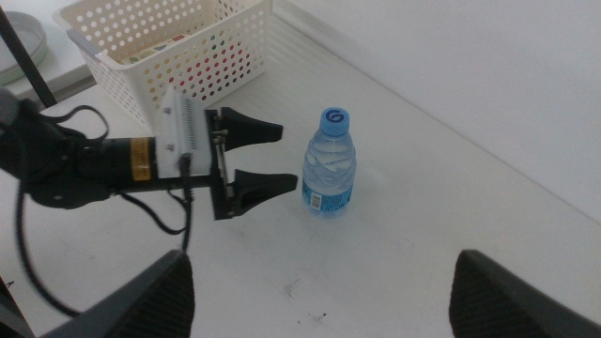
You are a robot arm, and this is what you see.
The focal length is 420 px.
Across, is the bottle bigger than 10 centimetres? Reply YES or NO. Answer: NO
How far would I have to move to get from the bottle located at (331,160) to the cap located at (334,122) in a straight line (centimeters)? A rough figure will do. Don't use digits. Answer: five centimetres
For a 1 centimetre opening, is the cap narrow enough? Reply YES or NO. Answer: NO
